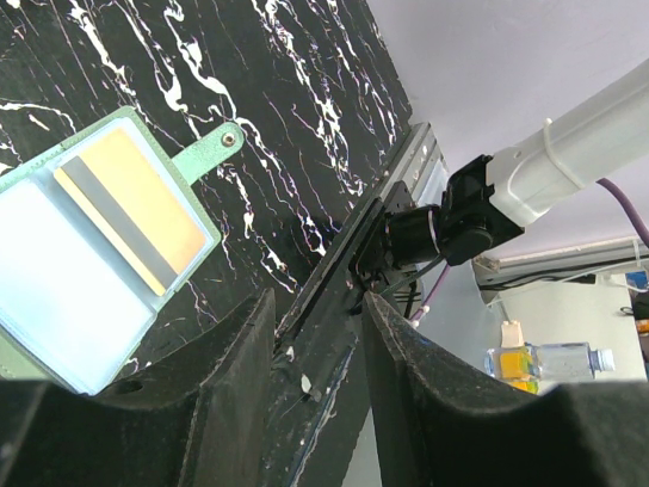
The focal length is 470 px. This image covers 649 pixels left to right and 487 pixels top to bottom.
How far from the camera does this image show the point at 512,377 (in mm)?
793

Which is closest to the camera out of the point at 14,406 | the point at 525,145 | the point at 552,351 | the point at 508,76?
the point at 14,406

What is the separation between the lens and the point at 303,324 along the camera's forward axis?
1.286 ft

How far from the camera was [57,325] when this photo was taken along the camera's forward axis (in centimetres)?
20.8

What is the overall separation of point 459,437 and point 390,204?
52.7 cm

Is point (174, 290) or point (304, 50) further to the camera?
point (304, 50)

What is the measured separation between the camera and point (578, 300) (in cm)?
309.1

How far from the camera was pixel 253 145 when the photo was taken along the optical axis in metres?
0.38

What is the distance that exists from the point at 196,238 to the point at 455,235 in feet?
0.90

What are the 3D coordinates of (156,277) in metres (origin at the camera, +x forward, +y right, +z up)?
(0.264, -0.095, -0.019)

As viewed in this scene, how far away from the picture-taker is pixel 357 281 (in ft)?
1.56

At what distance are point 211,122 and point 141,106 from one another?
0.06 m

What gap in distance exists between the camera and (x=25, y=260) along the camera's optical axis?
20.5 centimetres

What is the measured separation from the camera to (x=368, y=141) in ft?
1.84

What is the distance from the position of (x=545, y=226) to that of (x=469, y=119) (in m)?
0.22

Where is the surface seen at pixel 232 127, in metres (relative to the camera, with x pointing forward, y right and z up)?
(0.324, -0.064, 0.081)

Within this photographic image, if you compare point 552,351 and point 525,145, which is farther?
point 552,351

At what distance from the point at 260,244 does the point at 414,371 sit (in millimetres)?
287

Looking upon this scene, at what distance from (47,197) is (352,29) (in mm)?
478

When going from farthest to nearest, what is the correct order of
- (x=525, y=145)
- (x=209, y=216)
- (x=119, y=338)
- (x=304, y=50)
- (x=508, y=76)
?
1. (x=508, y=76)
2. (x=304, y=50)
3. (x=525, y=145)
4. (x=209, y=216)
5. (x=119, y=338)

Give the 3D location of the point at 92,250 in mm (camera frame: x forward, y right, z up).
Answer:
(235, -118, -3)

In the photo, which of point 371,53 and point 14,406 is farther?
point 371,53

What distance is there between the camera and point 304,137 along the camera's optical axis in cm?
44.6
